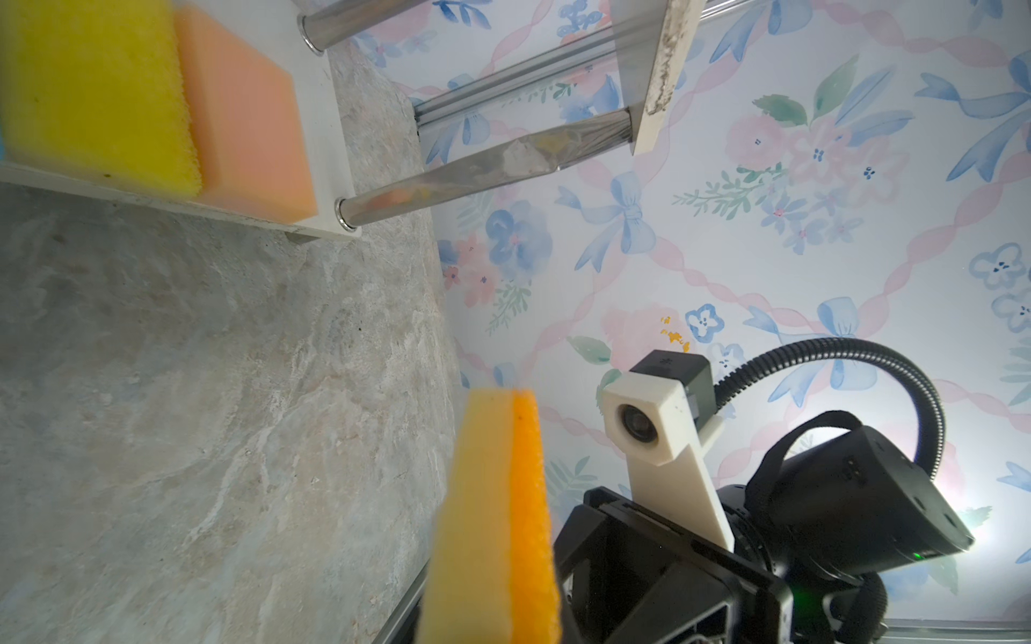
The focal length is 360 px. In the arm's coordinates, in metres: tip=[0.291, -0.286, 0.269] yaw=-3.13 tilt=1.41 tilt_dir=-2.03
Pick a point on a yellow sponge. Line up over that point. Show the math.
Yellow sponge: at (94, 112)
Where the gripper would land: left of the image
Gap right in the image ≈ -0.086 m (measured in the arm's xy plane; from this camera angle, the point appears right of the landing spot)
Gap up in the image ≈ 0.161 m
Image right, in the arm's axes = (cos(yaw), sin(yaw)) = (cos(-3.13), sin(-3.13)) = (-1.000, -0.012)
Image up, in the arm's axes = (-sin(yaw), cos(yaw)) = (0.012, -1.000)
Move = gap right × image right + gap up × image up = -0.086 × (-1.000, -0.012) + 0.161 × (0.012, -1.000) = (0.088, -0.160) m
Goal = tip + move = (0.291, -0.286) + (0.088, -0.160) = (0.379, -0.446) m
Distance to move = √(0.088² + (-0.160)²) = 0.183 m
Lined up before the move (within 0.02 m)? 0.183 ≥ 0.02, so no
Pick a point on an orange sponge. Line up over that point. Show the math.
Orange sponge: at (248, 135)
Where the gripper would land: left of the image
Gap right in the image ≈ -0.042 m (measured in the arm's xy plane; from this camera angle, the point appears right of the landing spot)
Gap up in the image ≈ 0.214 m
Image right, in the arm's axes = (cos(yaw), sin(yaw)) = (cos(-3.13), sin(-3.13)) = (-1.000, -0.012)
Image up, in the arm's axes = (-sin(yaw), cos(yaw)) = (0.012, -1.000)
Move = gap right × image right + gap up × image up = -0.042 × (-1.000, -0.012) + 0.214 × (0.012, -1.000) = (0.045, -0.213) m
Goal = tip + move = (0.291, -0.286) + (0.045, -0.213) = (0.336, -0.499) m
Distance to move = √(0.045² + (-0.213)²) = 0.218 m
Lined up before the move (within 0.02 m)? 0.218 ≥ 0.02, so no
